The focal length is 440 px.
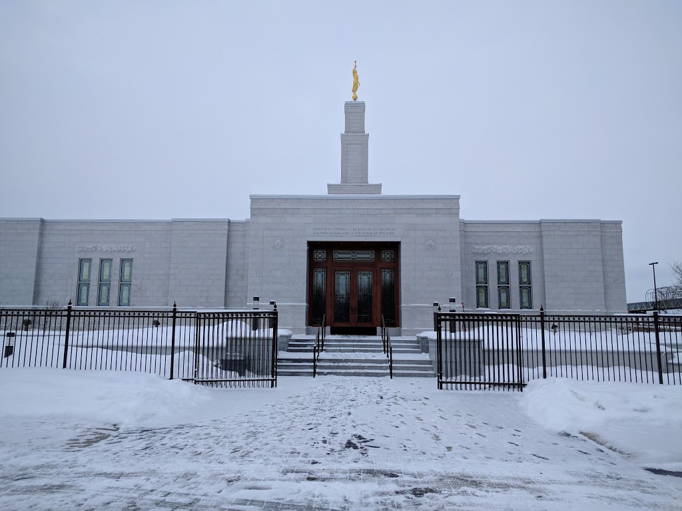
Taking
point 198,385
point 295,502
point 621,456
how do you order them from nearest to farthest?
point 295,502, point 621,456, point 198,385

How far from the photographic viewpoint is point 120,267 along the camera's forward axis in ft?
67.7

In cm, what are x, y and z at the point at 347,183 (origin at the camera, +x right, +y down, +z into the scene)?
(33, -340, 2088)

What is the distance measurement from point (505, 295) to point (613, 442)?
43.9ft

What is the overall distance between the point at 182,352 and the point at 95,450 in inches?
254

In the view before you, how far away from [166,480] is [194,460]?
65cm

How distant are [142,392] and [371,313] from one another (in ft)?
34.1

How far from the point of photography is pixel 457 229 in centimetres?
1727

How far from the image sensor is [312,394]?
31.4 feet

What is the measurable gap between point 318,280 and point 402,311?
3574 millimetres

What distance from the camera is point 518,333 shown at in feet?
33.7

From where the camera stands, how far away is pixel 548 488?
185 inches

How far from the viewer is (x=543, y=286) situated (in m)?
19.2

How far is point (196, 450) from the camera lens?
5824 mm

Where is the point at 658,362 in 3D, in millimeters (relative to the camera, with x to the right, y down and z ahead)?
(7363, 2496, 10188)

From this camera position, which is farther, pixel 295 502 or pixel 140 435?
pixel 140 435

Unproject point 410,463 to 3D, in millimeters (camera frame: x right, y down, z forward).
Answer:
(861, 2576, 5434)

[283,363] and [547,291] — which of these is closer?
[283,363]

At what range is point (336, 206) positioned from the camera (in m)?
17.5

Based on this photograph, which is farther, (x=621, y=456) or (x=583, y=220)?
(x=583, y=220)

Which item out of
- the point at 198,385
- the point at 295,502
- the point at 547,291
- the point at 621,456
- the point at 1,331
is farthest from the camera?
the point at 547,291

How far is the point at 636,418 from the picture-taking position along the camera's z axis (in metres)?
7.37

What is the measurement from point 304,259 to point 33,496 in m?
13.1
